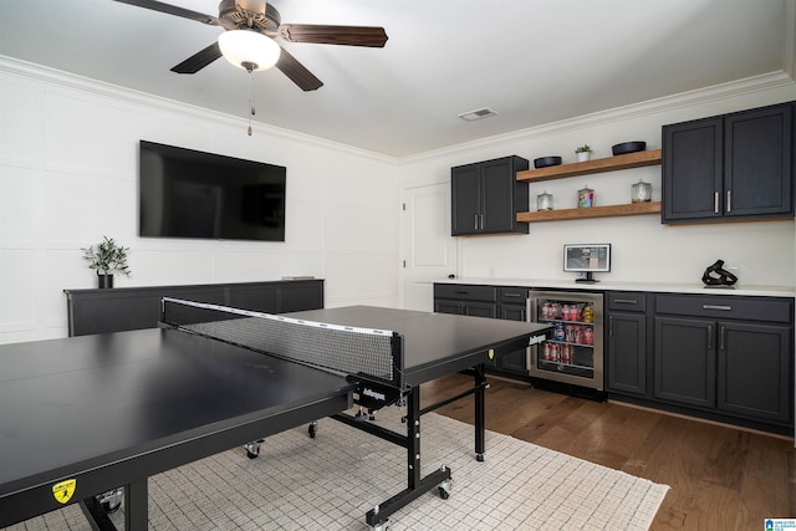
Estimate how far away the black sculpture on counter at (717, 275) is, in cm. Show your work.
Opposite edges: (701, 278), (738, 278)
True size ≈ 31.4 cm
Size in pixels = 738 - 701 = 37 px
Focal length ≈ 410 px
Distance from the camera = focal length · true size / size in pixels = 410 · 31.4 / 37 = 347.9 cm
